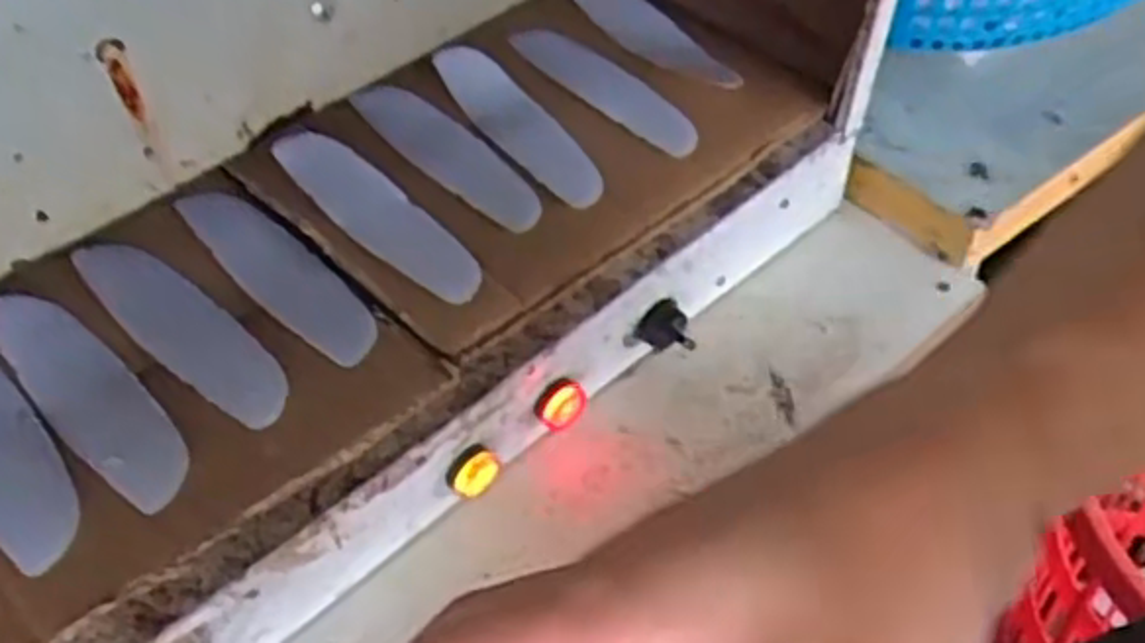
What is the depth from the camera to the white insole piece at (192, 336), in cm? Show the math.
Edges: (79, 248), (279, 416)
Actual size parallel to the image plane: about 13.6 cm
Size in pixels = sqrt((279 - 79)^2 + (416 - 248)^2) = 261 px
Focal length: about 1110 px
Depth = focal length * actual size / size in pixels = 1110 * 13.6 / 261 = 57.8 cm
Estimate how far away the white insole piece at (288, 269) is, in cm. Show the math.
Edges: (188, 196), (367, 355)
Actual size parallel to the image plane: about 13.2 cm
Size in pixels = sqrt((367 - 188)^2 + (355 - 196)^2) = 239 px
Depth = focal length * actual size / size in pixels = 1110 * 13.2 / 239 = 61.3 cm
